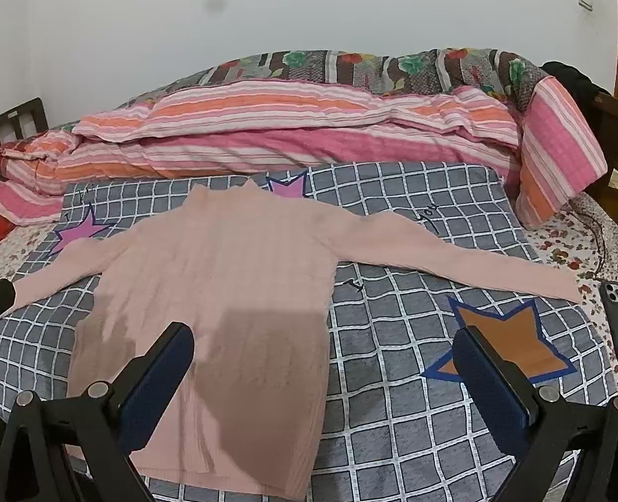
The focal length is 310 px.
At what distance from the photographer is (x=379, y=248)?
421 mm

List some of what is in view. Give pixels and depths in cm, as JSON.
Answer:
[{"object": "blanket", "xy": [407, 397], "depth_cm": 25.4}]

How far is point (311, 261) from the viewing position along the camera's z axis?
16.56 inches

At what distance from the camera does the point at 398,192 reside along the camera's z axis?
532mm

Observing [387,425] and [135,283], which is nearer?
[387,425]

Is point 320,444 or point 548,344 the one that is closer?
point 320,444

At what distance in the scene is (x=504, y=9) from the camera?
0.53 metres

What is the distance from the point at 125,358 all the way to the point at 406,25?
0.89 metres

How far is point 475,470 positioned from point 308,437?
0.513ft

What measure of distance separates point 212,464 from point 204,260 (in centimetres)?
29.0

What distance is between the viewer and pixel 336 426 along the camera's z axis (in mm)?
247

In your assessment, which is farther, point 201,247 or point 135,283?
point 201,247

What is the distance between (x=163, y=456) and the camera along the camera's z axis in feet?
0.69

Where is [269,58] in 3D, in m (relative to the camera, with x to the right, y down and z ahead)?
(-0.102, -0.466, 0.631)

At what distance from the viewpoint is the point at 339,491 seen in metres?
0.20

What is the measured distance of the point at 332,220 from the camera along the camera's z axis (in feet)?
1.65

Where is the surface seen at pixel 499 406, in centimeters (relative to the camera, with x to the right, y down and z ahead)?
(5.3, 4.5, 6.6)

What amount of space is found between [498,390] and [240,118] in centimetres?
60.1
